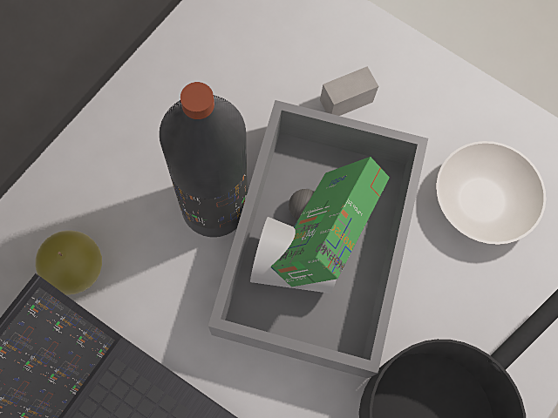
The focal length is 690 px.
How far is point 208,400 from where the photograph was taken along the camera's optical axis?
0.828 meters

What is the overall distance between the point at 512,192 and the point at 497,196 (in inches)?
0.79

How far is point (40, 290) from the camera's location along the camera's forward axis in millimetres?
693

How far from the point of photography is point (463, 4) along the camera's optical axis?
2.085 metres

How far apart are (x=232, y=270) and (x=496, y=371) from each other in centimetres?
32.1

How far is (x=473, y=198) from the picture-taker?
3.053ft

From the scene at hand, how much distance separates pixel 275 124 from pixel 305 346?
28.0cm

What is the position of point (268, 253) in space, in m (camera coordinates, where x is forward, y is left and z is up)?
(0.815, 0.012, -0.053)

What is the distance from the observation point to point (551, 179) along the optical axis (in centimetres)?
94.8

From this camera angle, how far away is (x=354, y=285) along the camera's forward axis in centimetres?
88.9

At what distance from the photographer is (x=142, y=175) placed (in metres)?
0.927

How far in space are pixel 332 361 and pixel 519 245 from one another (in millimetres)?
308

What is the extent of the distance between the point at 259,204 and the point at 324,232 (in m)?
0.163

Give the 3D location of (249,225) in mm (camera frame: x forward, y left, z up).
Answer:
(859, 36, -20)

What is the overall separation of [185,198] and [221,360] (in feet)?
0.715

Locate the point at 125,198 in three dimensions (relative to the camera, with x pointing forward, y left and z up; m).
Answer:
(0.916, 0.205, 0.015)

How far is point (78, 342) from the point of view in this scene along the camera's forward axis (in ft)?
2.557

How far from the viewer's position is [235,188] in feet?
2.518
